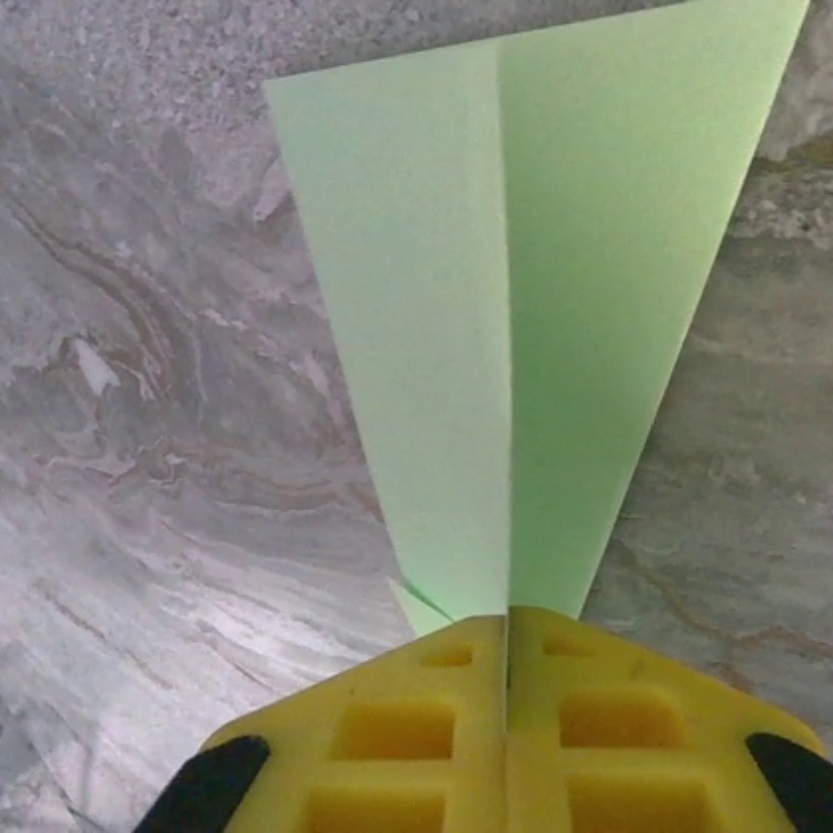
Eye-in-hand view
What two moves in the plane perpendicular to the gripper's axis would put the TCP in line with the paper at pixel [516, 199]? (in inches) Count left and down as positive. 0, -2
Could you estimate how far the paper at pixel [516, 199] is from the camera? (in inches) 4
